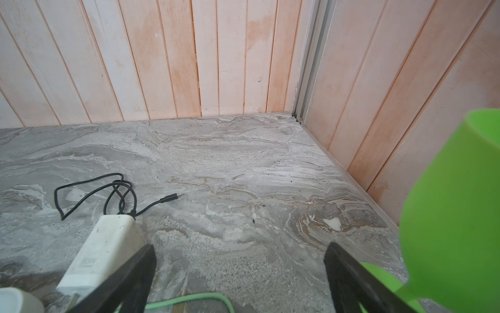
**Do you need to move left to be aligned with the white adapter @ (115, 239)?**
yes

**How far should the end effector advance along its axis to be level with the white adapter?**
4.3cm

